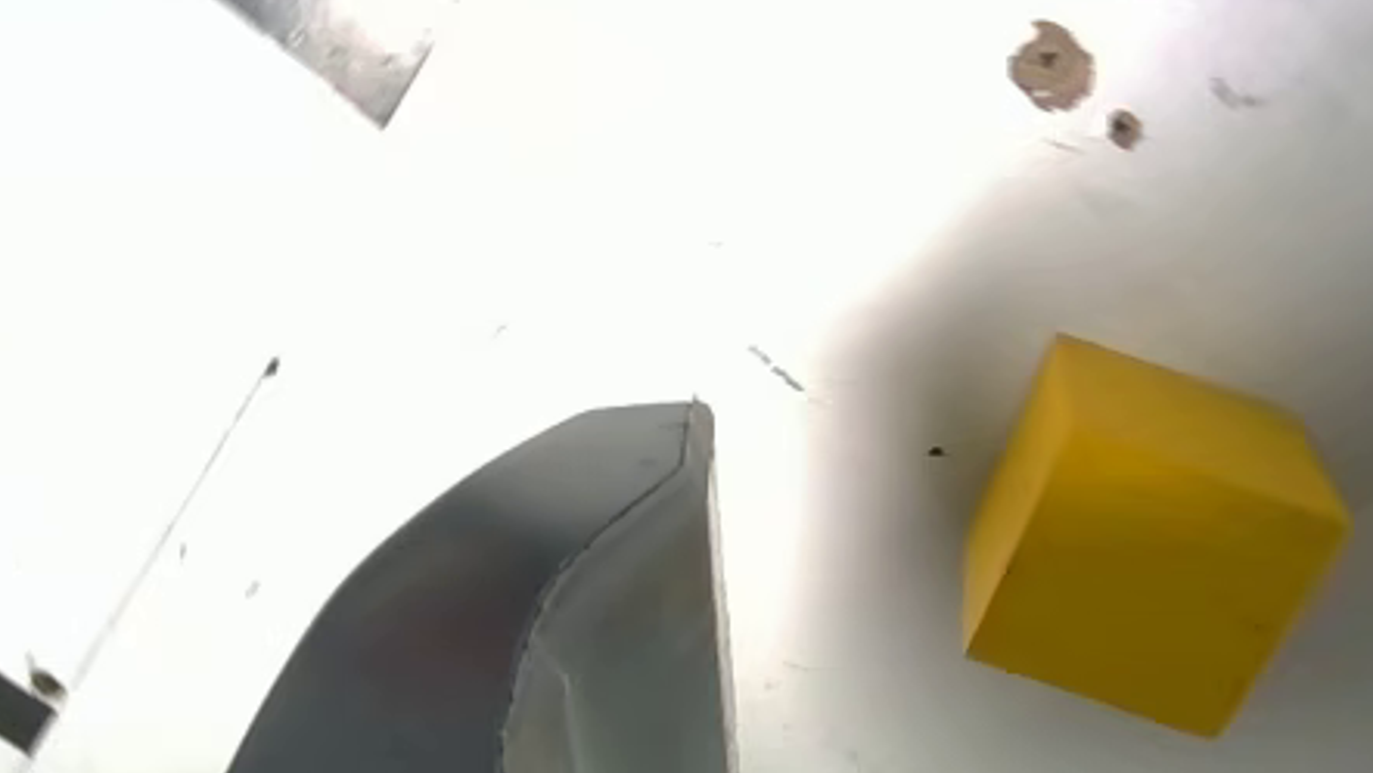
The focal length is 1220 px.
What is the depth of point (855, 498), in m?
0.218
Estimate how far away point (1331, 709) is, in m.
0.219
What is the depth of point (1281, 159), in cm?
17.8
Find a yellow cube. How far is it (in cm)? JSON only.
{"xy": [1160, 523], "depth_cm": 16.6}
